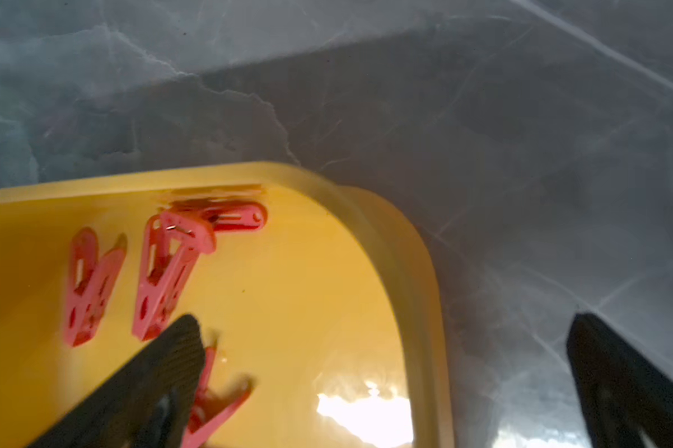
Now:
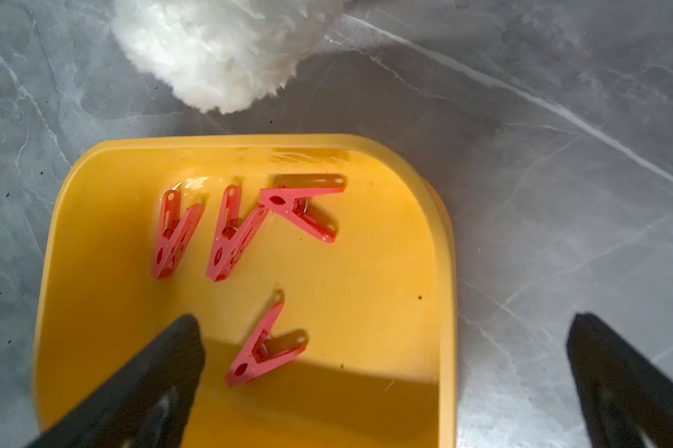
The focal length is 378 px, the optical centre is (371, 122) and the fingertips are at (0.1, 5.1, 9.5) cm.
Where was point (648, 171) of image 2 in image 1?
[617, 64]
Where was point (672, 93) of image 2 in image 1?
out of view
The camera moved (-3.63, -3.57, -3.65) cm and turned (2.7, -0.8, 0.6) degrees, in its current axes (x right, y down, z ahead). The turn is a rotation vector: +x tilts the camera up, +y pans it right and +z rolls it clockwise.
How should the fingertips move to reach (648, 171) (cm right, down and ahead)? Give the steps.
In image 1: (617, 64)
Lens distortion: small
Without the rotation = (617, 64) rotated by (-2.7, 0.8, -0.6) degrees = (622, 79)
Parallax in y = 79 − 171 = -92 px
Pixels from centre = 79 − 122 = -43 px
Depth = (focal length × move down − pixels from centre × move ahead) / parallax = (378 × (-3.57) − (-43) × (-3.65)) / (-92) = (-1349.46 − 156.95) / (-92) = -1506.41 / (-92) = 16.4 cm
Right of the camera = (x − centre x) × depth / focal length = (648 − 371) × 16.4 / 378 = 12.0 cm
Down from the camera = (y − centre y) × depth / focal length = (171 − 122) × 16.4 / 378 = 2.1 cm
From the fingertips = (right, down, depth) − fingertips = (12.0, 2.1, 16.4) − (0.1, 5.1, 9.5) = (11.9, -3.0, 6.9) cm
Would closing now pinch that exact spot? no
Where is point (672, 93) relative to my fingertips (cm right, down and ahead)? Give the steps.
In image 1: out of view, so can't triangulate
Depth ≈ 17.4 cm
Right of the camera = (x − centre x) × depth / focal length = (672 − 371) × 17.4 / 378 = 13.9 cm
Down from the camera = (y − centre y) × depth / focal length = (93 − 122) × 17.4 / 378 = -1.3 cm
From the fingertips = (right, down, depth) − fingertips = (13.9, -1.3, 17.4) − (0.1, 5.1, 9.5) = (13.8, -6.4, 7.9) cm
Would closing now pinch that exact spot? no
